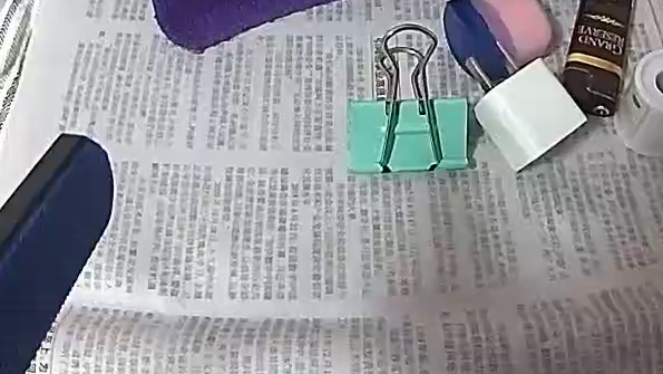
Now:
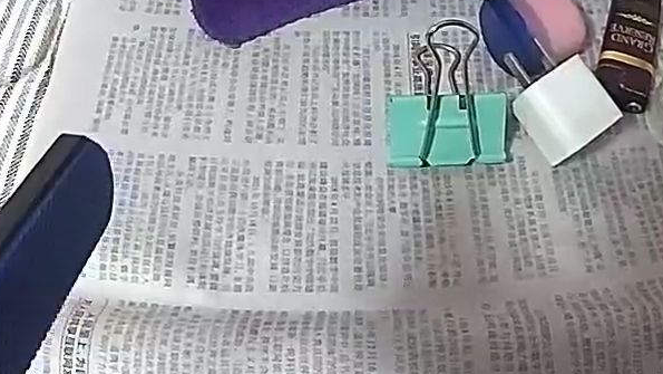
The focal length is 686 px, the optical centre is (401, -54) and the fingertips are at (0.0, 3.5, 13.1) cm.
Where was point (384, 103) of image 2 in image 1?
[346, 109]
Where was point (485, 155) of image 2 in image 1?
[447, 161]
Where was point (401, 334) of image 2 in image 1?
[358, 342]
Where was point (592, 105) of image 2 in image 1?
[554, 110]
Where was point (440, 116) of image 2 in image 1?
[400, 122]
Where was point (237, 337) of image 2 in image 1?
[195, 344]
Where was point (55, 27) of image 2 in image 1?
[23, 34]
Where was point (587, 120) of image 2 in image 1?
[549, 124]
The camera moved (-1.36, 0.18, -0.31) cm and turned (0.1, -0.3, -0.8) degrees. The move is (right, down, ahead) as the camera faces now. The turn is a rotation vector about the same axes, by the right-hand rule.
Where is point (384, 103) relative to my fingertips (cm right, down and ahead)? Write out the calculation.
Same point in image 1: (346, 109)
Lens distortion: small
Without the rotation = (346, 109) rotated by (-0.1, 0.3, 0.8) degrees = (347, 109)
Parallax in x = 347 − 384 = -37 px
Pixels from centre = 347 − 401 = -54 px
Depth = (focal length × move right − pixels from centre × move ahead) / parallax = (686 × (-1.36) − (-54) × (-0.31)) / (-37) = (-932.96 − 16.74) / (-37) = -949.7 / (-37) = 25.7 cm
Right of the camera = (x − centre x) × depth / focal length = (384 − 401) × 25.7 / 686 = -0.6 cm
Down from the camera = (y − centre y) × depth / focal length = (103 − (-54)) × 25.7 / 686 = 5.9 cm
Offset = (right, down, depth) − fingertips = (-0.6, 5.9, 25.7) − (0.0, 3.5, 13.1) = (-0.6, 2.4, 12.6) cm
Would closing now pinch that exact spot? no
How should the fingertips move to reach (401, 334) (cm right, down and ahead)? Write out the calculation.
Same point in image 1: (358, 342)
Lens distortion: too large to triangulate
Depth ≈ 18.4 cm
Right of the camera ≈ 0.0 cm
Down from the camera ≈ 11.7 cm
Offset = (right, down, depth) − fingertips = (0.0, 11.7, 18.4) − (0.0, 3.5, 13.1) = (0.0, 8.2, 5.3) cm
Would closing now pinch that exact spot? no
